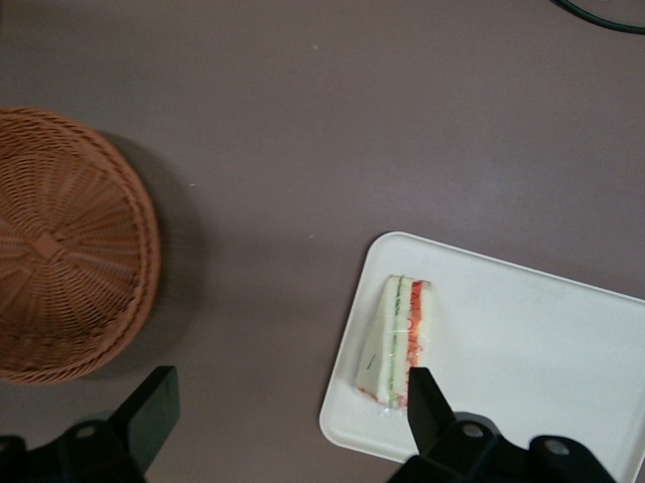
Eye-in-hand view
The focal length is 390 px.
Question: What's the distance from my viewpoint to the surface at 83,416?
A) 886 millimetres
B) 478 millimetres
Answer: B

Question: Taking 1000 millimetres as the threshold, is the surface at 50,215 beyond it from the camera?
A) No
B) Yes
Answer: A

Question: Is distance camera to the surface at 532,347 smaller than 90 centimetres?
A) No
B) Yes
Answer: B

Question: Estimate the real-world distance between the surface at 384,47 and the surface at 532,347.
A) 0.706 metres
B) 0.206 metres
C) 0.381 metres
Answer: C

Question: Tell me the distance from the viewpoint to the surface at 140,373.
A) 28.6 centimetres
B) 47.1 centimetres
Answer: B

